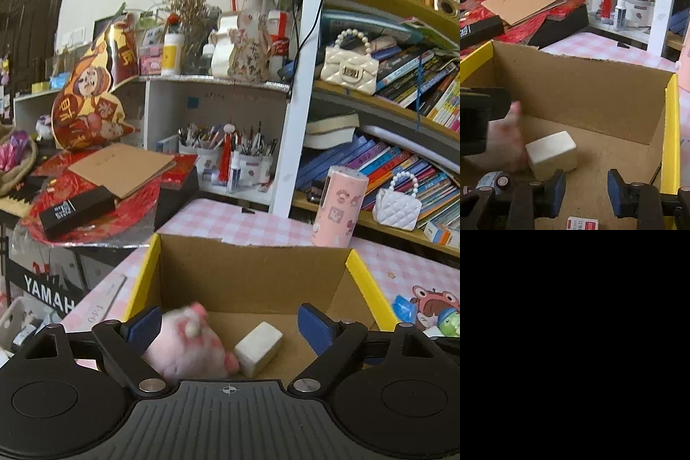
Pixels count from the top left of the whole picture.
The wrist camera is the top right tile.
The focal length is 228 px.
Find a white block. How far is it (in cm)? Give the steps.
Position in the image: (552, 155)
Opposite edges: (529, 164), (576, 146)
Size in the image = √((576 − 529)² + (164 − 146)²) = 50 px
True size ≈ 5.5 cm
Depth = focal length × true size ÷ size in the image = 228 × 5.5 ÷ 50 = 25.1 cm
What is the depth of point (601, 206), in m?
0.24
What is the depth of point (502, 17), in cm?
54.1
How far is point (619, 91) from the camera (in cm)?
26.2
